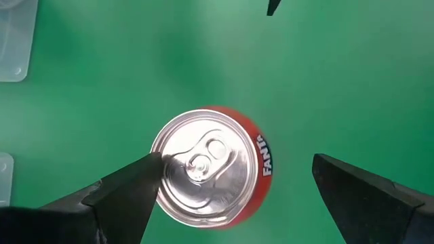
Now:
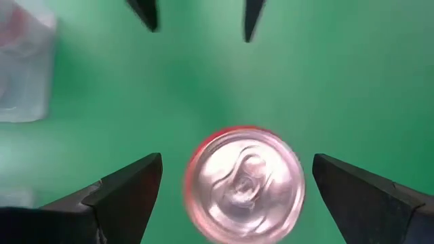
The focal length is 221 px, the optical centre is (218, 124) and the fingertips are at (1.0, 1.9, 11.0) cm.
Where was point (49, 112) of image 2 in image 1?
[29, 74]
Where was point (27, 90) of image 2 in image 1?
[6, 48]
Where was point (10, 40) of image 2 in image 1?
out of view
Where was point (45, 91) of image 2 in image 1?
[27, 52]
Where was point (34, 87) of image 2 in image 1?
[14, 46]
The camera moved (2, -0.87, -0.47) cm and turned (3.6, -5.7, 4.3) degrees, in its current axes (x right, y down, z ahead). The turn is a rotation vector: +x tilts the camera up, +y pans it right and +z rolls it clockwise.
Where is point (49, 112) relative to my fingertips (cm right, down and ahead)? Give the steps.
In image 1: (29, 74)
Lens distortion: small
Without the rotation = (29, 74) rotated by (-3.6, 5.7, -4.3) degrees = (63, 104)
Parallax in x = 63 - 49 = 14 px
Pixels from centre = 63 - 218 = -155 px
Depth = (focal length * move right - pixels from centre * move ahead) / parallax = (221 * 2 - (-155) * (-0.47)) / 14 = (442 - 72.85) / 14 = 369.15 / 14 = 26.4 cm
Right of the camera: about -20.6 cm
Down from the camera: about -1.5 cm
Offset = (right, down, depth) - fingertips = (-20.6, -1.5, 26.4) - (1.0, 1.9, 11.0) = (-21.6, -3.4, 15.4) cm
Between the fingers? no
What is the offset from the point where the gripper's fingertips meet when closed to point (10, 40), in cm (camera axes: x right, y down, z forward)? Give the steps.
In image 1: out of view, so can't triangulate
Depth: about 21.0 cm
Right of the camera: about -20.1 cm
Down from the camera: about -8.1 cm
Offset = (right, down, depth) - fingertips = (-20.1, -8.1, 21.0) - (1.0, 1.9, 11.0) = (-21.1, -10.0, 10.0) cm
Between the fingers? no
